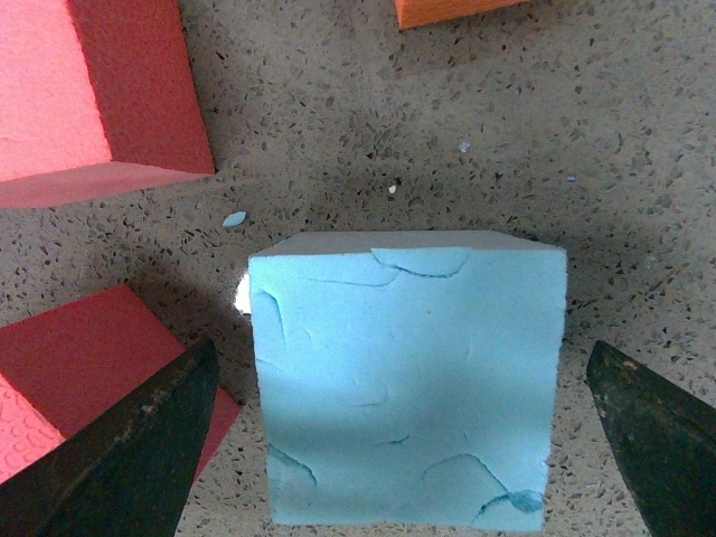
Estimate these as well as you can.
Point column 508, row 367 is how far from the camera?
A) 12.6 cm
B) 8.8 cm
B
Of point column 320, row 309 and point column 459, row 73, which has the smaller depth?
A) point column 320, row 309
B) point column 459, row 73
A
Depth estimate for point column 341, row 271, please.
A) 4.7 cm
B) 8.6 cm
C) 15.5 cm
B
